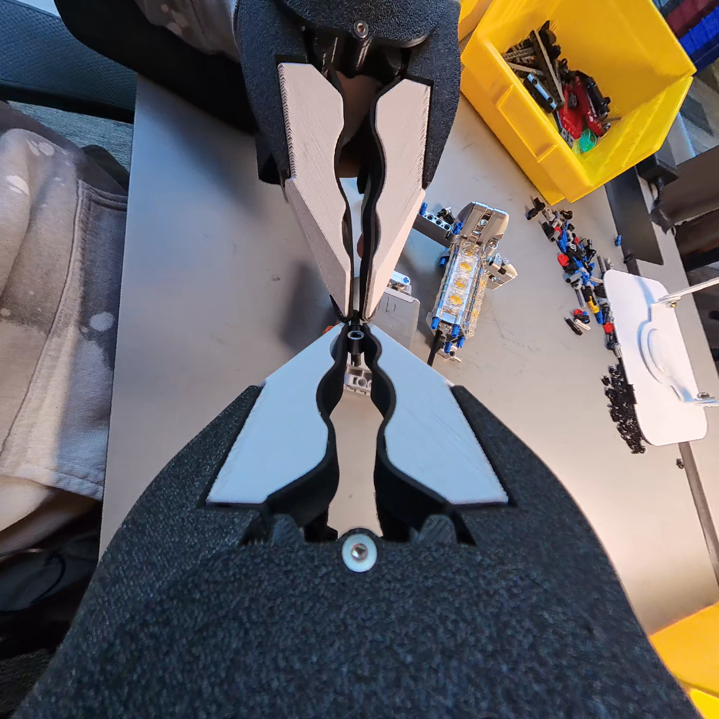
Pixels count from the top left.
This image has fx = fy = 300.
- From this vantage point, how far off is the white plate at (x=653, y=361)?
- About 15.1 inches.
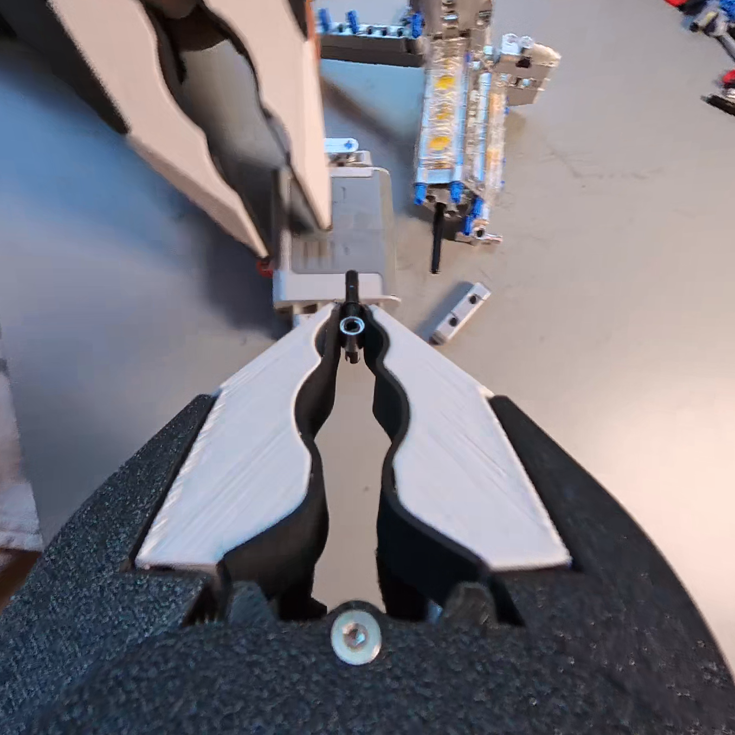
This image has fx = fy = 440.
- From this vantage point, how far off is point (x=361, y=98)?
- About 9.6 inches.
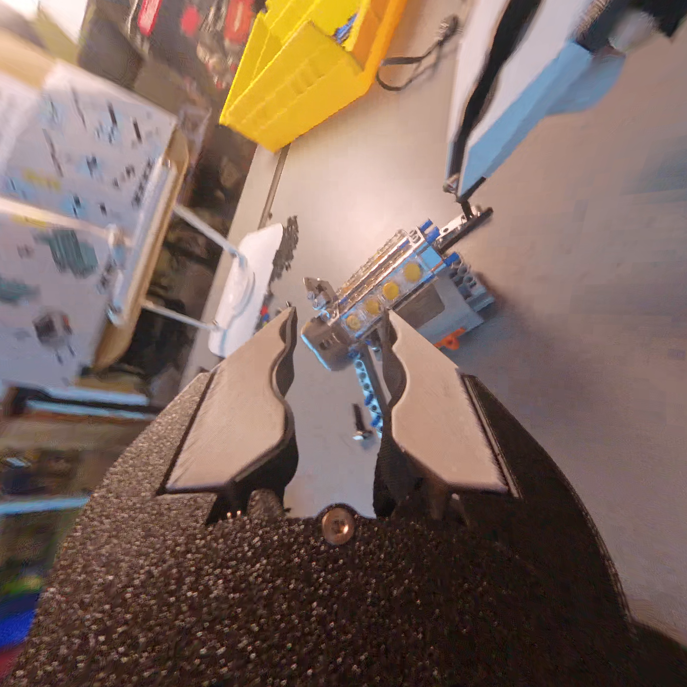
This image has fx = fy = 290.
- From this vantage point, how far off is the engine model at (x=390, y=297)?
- About 6.9 inches.
